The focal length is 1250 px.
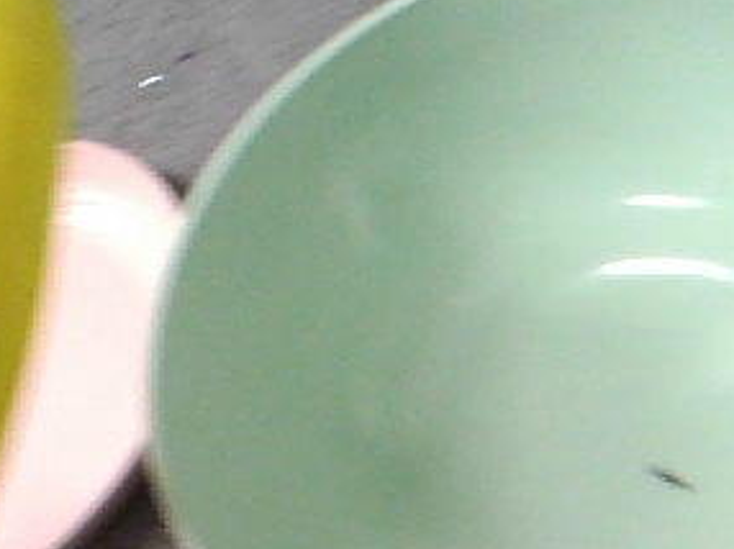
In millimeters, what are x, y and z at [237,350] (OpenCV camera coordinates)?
(-32, 19, 314)

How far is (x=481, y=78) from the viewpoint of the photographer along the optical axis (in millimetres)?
335

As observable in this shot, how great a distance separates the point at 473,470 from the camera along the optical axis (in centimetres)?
33.4

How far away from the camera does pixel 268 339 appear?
32.3cm

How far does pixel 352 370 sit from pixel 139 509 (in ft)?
0.317

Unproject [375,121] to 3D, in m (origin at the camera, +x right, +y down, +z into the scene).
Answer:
(0.002, -0.040, 0.336)

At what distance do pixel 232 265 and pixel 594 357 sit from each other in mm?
102

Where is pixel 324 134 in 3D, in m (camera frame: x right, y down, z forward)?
(-0.011, -0.036, 0.332)

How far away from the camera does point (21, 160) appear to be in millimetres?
209

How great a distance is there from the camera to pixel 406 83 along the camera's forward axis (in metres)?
0.334

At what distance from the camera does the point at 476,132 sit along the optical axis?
34.4 cm

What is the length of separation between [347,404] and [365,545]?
4.2cm

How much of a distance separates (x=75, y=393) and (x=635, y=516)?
0.659 feet

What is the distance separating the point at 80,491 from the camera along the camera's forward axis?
15.54 inches

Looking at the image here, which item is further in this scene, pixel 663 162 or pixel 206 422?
pixel 663 162

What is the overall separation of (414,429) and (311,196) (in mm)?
69

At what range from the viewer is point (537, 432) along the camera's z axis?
1.104ft

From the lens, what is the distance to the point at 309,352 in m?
0.332

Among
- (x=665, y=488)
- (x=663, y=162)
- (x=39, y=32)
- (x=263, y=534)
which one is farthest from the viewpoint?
(x=663, y=162)

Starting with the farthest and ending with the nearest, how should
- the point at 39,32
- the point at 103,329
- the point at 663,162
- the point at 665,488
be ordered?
the point at 103,329
the point at 663,162
the point at 665,488
the point at 39,32

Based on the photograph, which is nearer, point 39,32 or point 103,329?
point 39,32

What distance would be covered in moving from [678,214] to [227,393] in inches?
5.25
